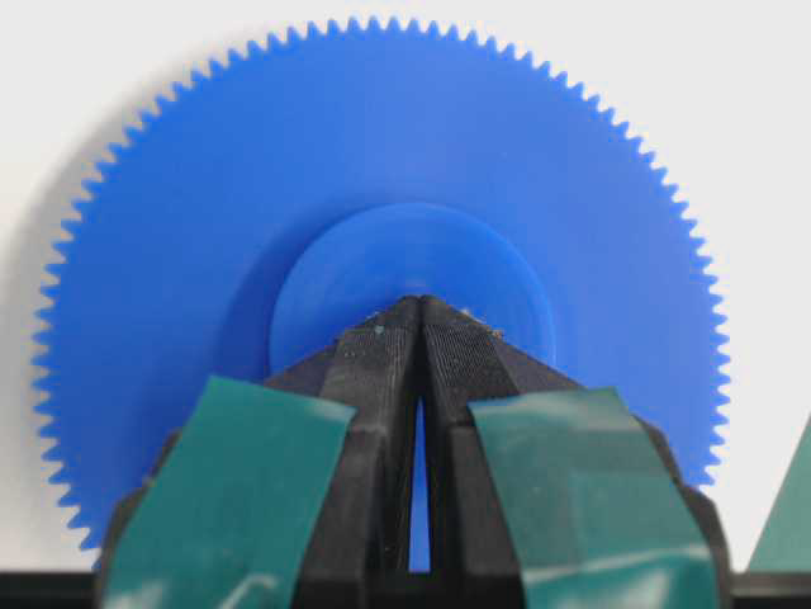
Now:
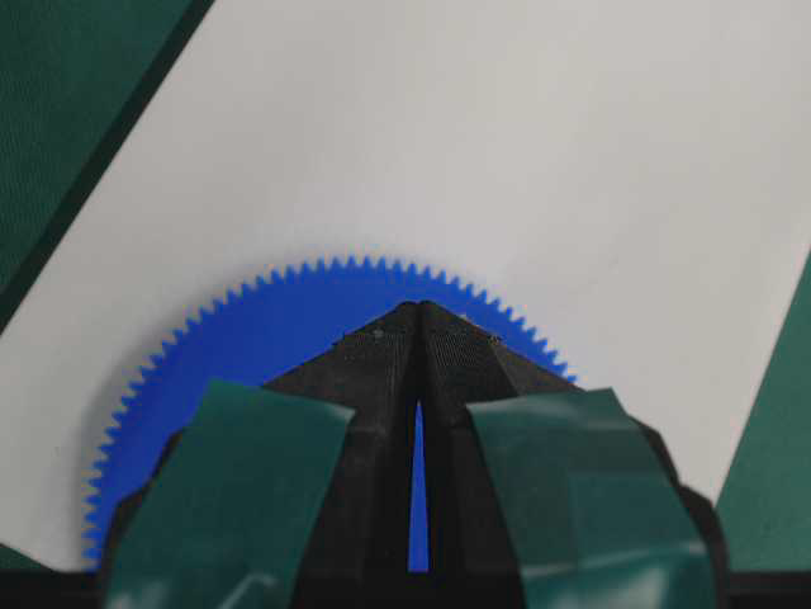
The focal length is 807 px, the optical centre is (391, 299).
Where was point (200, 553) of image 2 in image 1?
on the gripper
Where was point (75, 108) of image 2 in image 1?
out of view
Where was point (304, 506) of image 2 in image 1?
on the gripper
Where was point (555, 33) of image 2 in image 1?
out of view
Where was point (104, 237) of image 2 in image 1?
out of view
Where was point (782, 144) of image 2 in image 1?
out of view
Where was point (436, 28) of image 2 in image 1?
out of view
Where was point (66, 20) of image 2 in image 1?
out of view
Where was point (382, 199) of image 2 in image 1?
out of view
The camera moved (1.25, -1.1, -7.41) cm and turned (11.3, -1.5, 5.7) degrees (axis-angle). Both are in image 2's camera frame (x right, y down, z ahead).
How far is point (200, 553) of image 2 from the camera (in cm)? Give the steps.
Same point in image 1: it moves with the camera, so can't triangulate
Estimated depth ~ 6.5 cm
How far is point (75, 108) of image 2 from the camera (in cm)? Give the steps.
Same point in image 1: out of view, so can't triangulate
Estimated depth ~ 27.0 cm
